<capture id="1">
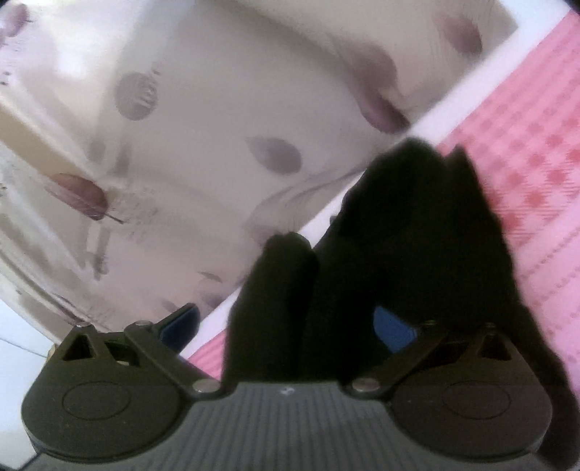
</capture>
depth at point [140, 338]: 7.7 cm.
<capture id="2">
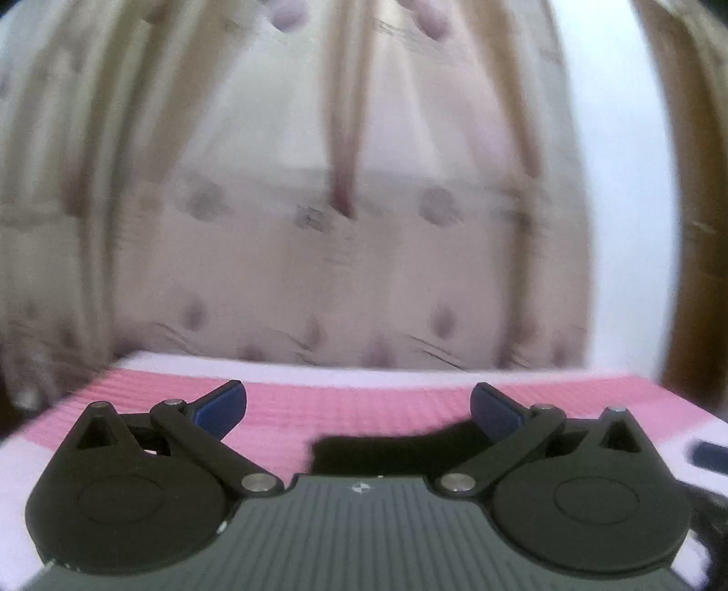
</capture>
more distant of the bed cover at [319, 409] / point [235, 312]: Point [235, 312].
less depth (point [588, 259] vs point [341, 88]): Point [341, 88].
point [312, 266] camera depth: 62.6 cm.
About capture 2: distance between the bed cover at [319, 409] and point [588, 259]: 67.8 cm.
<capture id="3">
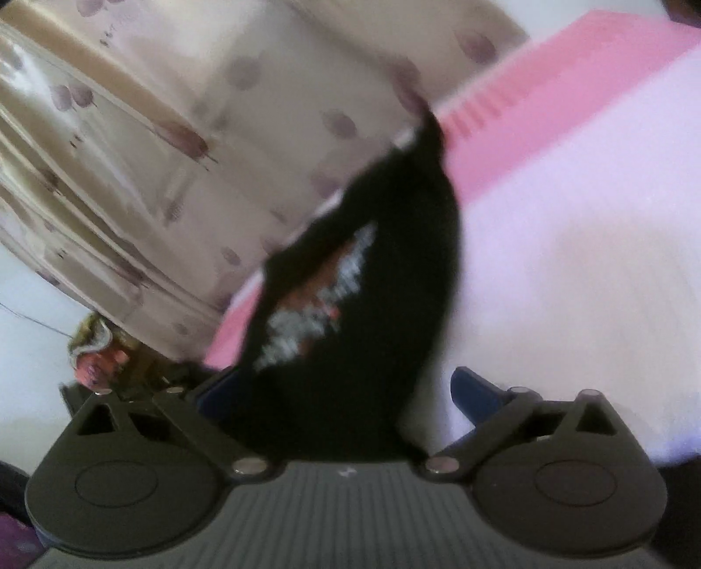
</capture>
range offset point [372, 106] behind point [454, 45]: 13.2 cm.
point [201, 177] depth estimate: 74.2 cm.
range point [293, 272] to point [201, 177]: 41.5 cm.
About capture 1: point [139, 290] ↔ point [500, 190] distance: 73.1 cm.
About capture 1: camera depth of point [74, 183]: 35.6 cm.
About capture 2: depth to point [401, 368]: 66.8 cm.
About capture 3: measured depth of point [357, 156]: 66.3 cm.
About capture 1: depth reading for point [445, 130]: 24.6 cm.
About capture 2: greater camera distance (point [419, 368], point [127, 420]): Point [419, 368].
